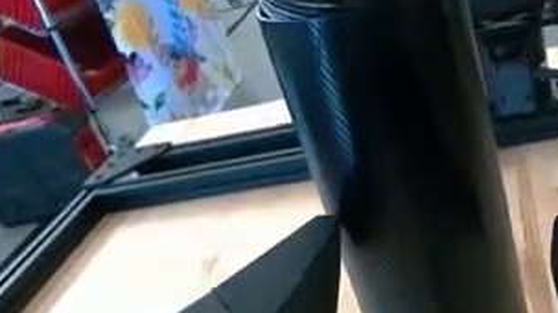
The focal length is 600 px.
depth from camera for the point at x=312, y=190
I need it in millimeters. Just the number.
460
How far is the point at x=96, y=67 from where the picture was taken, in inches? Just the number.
99.2
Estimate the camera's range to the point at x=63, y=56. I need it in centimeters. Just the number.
239.7
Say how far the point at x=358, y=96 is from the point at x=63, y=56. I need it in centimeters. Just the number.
245.5
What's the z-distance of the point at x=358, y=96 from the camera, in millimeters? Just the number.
103
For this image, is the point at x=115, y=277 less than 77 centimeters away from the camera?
yes
